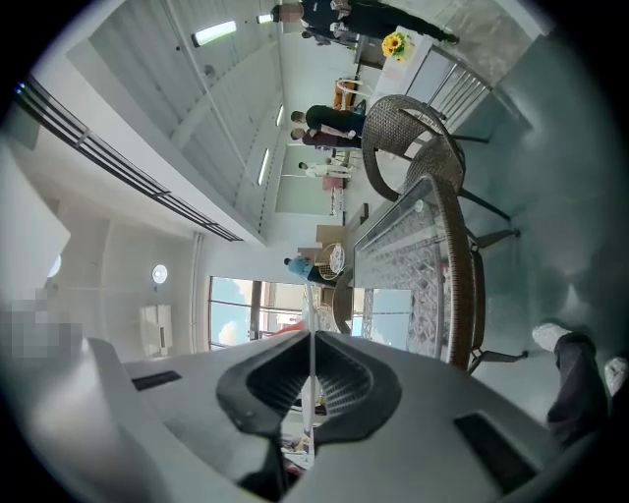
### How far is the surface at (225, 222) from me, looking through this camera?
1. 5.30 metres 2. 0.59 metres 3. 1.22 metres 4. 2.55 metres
4

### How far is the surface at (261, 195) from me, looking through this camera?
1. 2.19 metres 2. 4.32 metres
2

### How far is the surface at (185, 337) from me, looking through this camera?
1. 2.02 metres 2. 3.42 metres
2

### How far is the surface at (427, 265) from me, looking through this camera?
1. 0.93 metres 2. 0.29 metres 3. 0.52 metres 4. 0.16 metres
2

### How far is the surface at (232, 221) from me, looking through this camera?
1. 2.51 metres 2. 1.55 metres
1

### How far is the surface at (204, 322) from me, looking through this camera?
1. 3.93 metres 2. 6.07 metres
1

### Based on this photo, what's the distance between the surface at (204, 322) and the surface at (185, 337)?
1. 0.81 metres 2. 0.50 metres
1

